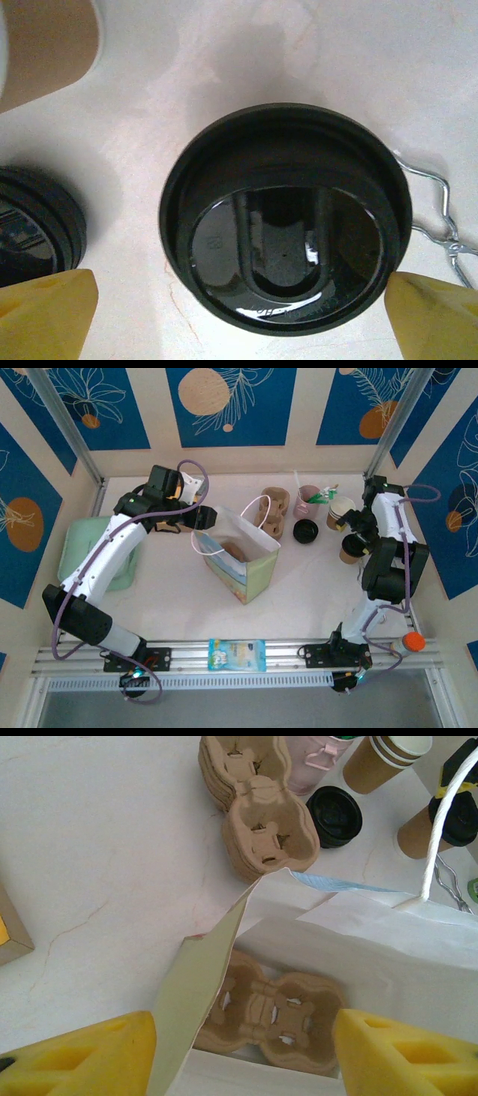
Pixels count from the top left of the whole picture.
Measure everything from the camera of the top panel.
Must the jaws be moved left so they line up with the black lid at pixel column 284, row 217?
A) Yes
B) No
B) No
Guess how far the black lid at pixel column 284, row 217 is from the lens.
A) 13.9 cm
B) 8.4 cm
B) 8.4 cm
